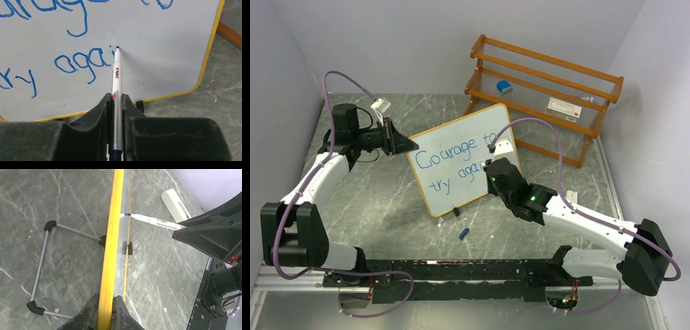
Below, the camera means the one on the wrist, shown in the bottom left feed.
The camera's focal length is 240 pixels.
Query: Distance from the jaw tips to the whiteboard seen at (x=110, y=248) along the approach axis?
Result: 0.8 cm
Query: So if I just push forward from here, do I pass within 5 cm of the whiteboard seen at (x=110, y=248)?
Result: yep
